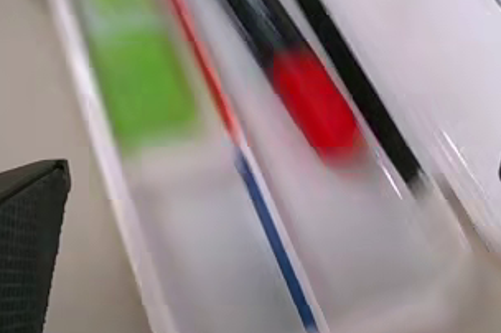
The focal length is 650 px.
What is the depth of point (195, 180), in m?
0.197
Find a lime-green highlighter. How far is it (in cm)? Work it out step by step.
Position in the image: (145, 91)
Edges: (84, 29), (158, 5)
Size in pixels = sqrt((158 - 84)**2 + (29 - 5)**2) = 78 px
Physical size ~ 2.8 cm
Distance from the camera = focal length * physical size / size in pixels = 650 * 2.8 / 78 = 23.3 cm
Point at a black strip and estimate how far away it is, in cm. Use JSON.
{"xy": [369, 104], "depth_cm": 22.0}
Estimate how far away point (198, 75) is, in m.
0.223
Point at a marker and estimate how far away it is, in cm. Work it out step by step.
Position in the image: (292, 66)
Edges: (242, 39), (285, 12)
Size in pixels = sqrt((285 - 242)**2 + (39 - 12)**2) = 51 px
Physical size ~ 1.8 cm
Distance from the camera = focal length * physical size / size in pixels = 650 * 1.8 / 51 = 22.9 cm
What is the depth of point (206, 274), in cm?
17.7
